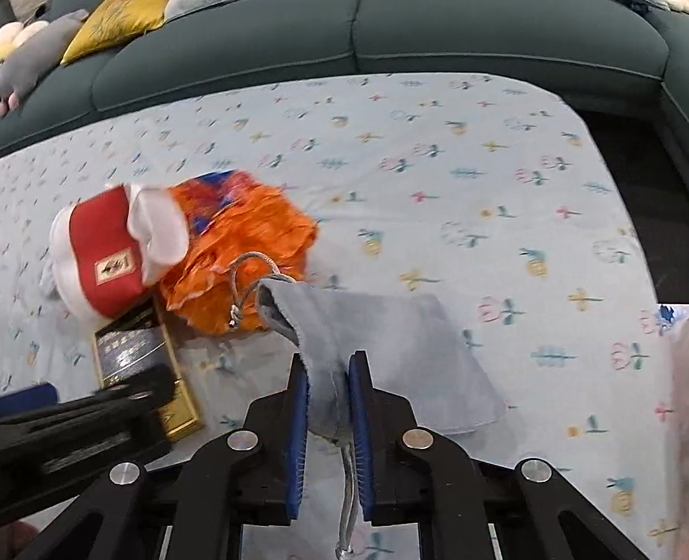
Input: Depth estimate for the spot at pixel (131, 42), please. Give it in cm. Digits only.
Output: 79.6
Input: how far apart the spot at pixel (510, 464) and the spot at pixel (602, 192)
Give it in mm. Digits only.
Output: 191
